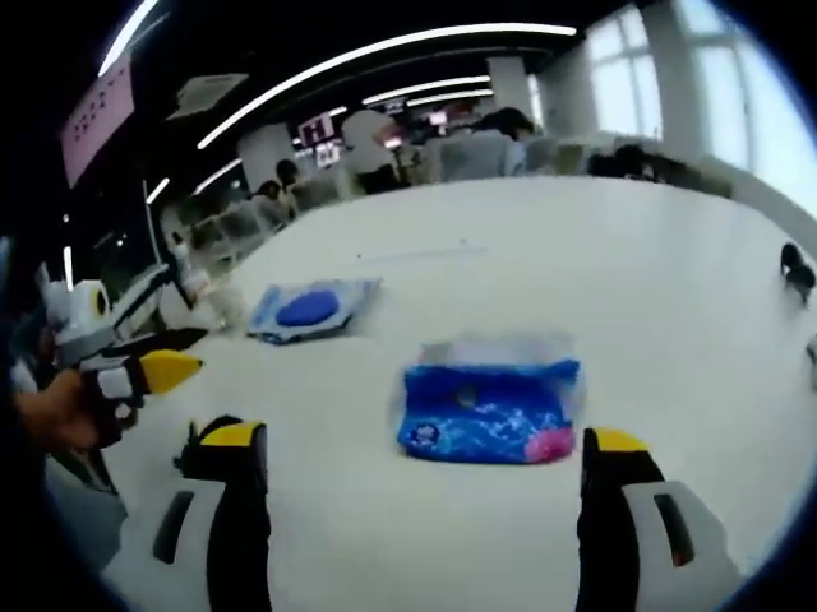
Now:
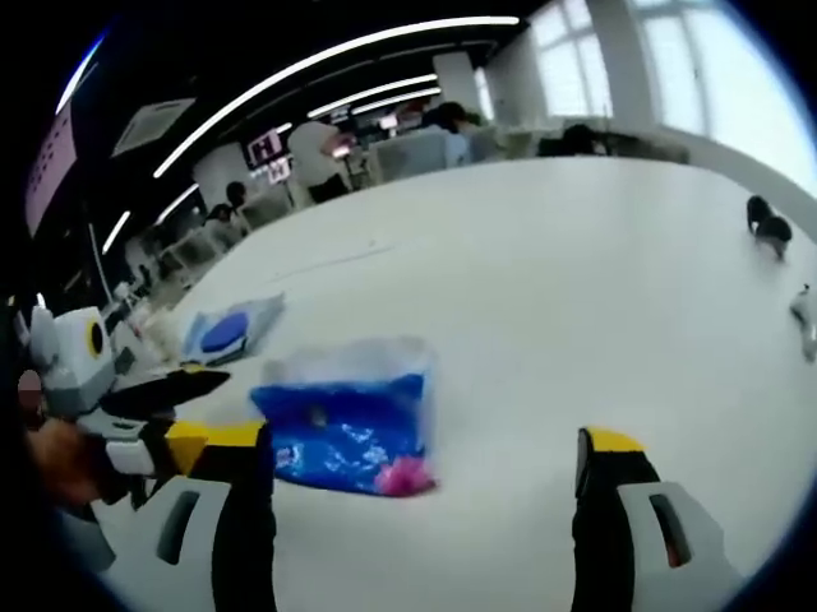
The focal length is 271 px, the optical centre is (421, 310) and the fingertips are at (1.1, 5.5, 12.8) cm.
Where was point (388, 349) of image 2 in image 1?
[541, 340]
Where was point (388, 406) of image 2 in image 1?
[537, 388]
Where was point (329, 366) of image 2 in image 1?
[489, 350]
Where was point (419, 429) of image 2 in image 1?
[563, 407]
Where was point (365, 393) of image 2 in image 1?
[526, 375]
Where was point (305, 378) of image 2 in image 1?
[466, 360]
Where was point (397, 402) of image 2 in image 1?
[547, 385]
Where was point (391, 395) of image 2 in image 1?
[544, 379]
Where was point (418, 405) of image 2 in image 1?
[566, 388]
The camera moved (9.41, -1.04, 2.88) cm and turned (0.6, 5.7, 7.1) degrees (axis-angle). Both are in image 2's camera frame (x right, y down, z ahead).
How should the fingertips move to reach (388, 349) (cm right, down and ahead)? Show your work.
Match in image 1: (541, 340)
Lens distortion: too large to triangulate
Estimated depth ≈ 16.8 cm
Right of the camera = (x - centre x) · depth / focal length = (388 - 421) · 16.8 / 271 = -2.0 cm
Down from the camera = (y - centre y) · depth / focal length = (349 - 310) · 16.8 / 271 = 2.4 cm
From the fingertips = (right, down, depth) - fingertips = (-2.0, 2.4, 16.8) - (1.1, 5.5, 12.8) = (-3.1, -3.1, 4.0) cm
If I closed now, would that point be between the fingertips? no
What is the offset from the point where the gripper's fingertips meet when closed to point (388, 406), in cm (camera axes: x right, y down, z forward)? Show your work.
Match in image 1: (537, 388)
Lens distortion: too large to triangulate
Estimated depth ≈ 15.7 cm
Right of the camera ≈ -2.0 cm
Down from the camera ≈ 5.8 cm
From the fingertips = (right, down, depth) - fingertips = (-2.0, 5.8, 15.7) - (1.1, 5.5, 12.8) = (-3.1, 0.3, 2.9) cm
If I closed now, would that point be between the fingertips? no
